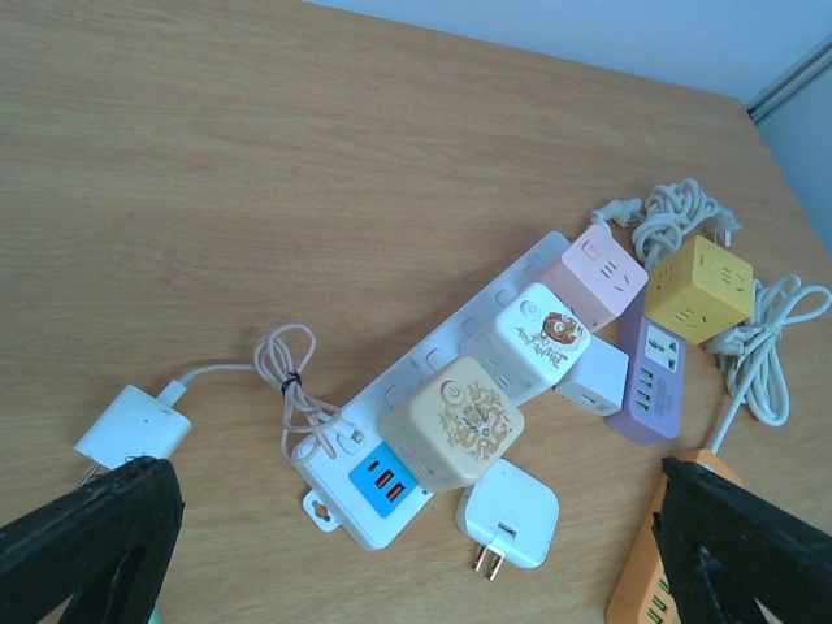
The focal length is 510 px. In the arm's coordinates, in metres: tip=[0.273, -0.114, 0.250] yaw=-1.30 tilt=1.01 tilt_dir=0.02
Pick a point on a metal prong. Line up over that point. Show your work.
Metal prong: at (498, 558)
Going straight down, the gripper lands at: (262, 554)
Gap right in the image ≈ 0.153 m
Gap up in the image ≈ 0.003 m
Image right, in the arm's axes = (cos(yaw), sin(yaw)) = (cos(-1.30), sin(-1.30)) = (0.267, -0.964)
Image up, in the arm's axes = (-sin(yaw), cos(yaw)) = (0.964, 0.267)
Move = gap right × image right + gap up × image up = 0.153 × (0.267, -0.964) + 0.003 × (0.964, 0.267) = (0.044, -0.147) m
Goal = tip + move = (0.273, -0.114) + (0.044, -0.147) = (0.317, -0.261) m
Length of the move = √(0.044² + (-0.147)²) = 0.153 m
Lined up before the move (within 0.02 m)? 0.153 ≥ 0.02, so no
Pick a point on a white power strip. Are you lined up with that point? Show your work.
White power strip: at (333, 503)
Going straight down, the gripper lands at: (262, 554)
Gap right in the image ≈ 0.034 m
Gap up in the image ≈ 0.028 m
Image right, in the arm's axes = (cos(yaw), sin(yaw)) = (cos(-1.30), sin(-1.30)) = (0.267, -0.964)
Image up, in the arm's axes = (-sin(yaw), cos(yaw)) = (0.964, 0.267)
Move = gap right × image right + gap up × image up = 0.034 × (0.267, -0.964) + 0.028 × (0.964, 0.267) = (0.036, -0.025) m
Goal = tip + move = (0.273, -0.114) + (0.036, -0.025) = (0.309, -0.139) m
Length of the move = √(0.036² + (-0.025)²) = 0.044 m
Lined up (within 0.02 m)? 0.044 ≥ 0.02, so no
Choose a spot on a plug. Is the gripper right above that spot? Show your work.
Plug: at (510, 512)
Going straight down, the gripper lands at: (262, 554)
Gap right in the image ≈ 0.156 m
Gap up in the image ≈ 0.030 m
Image right, in the arm's axes = (cos(yaw), sin(yaw)) = (cos(-1.30), sin(-1.30)) = (0.267, -0.964)
Image up, in the arm's axes = (-sin(yaw), cos(yaw)) = (0.964, 0.267)
Move = gap right × image right + gap up × image up = 0.156 × (0.267, -0.964) + 0.030 × (0.964, 0.267) = (0.071, -0.142) m
Goal = tip + move = (0.273, -0.114) + (0.071, -0.142) = (0.344, -0.256) m
Length of the move = √(0.071² + (-0.142)²) = 0.159 m
Lined up (within 0.02 m)? 0.159 ≥ 0.02, so no
